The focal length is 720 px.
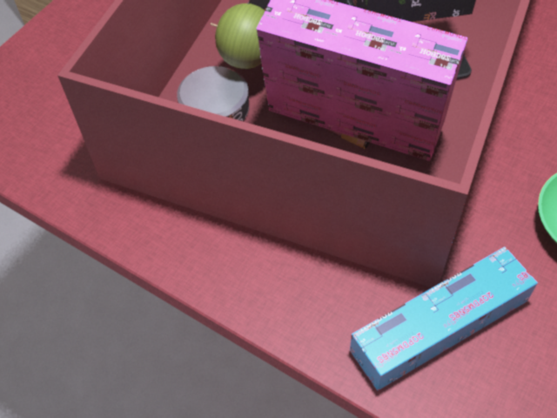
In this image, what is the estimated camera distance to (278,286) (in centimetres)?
75.0

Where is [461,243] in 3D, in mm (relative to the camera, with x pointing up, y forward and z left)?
(-36, 771, -194)

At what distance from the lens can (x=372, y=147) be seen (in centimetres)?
84.3

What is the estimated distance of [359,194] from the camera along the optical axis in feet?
2.17

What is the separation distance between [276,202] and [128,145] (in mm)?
167

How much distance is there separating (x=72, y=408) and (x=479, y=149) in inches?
51.17

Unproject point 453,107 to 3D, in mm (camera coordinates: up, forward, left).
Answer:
(122, 873, -210)

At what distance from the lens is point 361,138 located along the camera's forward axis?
829 millimetres

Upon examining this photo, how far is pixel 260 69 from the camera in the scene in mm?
920

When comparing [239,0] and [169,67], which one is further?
[239,0]

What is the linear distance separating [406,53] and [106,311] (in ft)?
4.18

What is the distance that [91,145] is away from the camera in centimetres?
78.1

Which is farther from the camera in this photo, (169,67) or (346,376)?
(169,67)

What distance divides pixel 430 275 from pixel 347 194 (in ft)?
0.43

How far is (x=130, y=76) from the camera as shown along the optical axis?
81.5 centimetres

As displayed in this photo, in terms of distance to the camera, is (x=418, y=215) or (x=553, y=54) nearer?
(x=418, y=215)

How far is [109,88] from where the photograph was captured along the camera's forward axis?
0.68 meters
